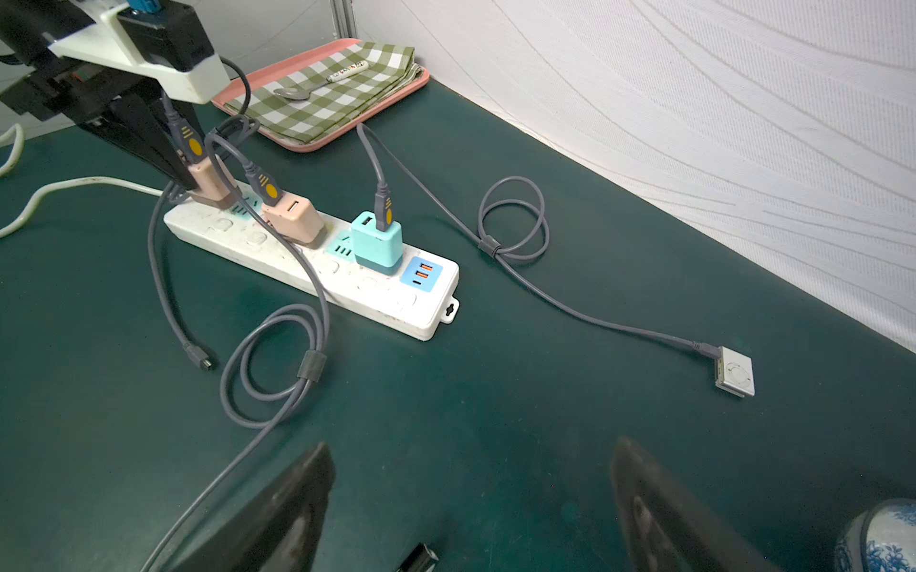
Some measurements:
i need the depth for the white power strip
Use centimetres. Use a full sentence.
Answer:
The camera is separated from the white power strip by 30.8 cm.
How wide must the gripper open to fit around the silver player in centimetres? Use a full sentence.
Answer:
The silver player is approximately 3.7 cm in width.
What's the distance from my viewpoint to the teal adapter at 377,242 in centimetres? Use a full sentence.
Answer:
Along the camera's viewing axis, the teal adapter at 377,242 is 29.4 cm out.
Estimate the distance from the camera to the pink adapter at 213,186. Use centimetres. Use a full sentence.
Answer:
The pink adapter at 213,186 appears at a camera distance of 30.4 cm.
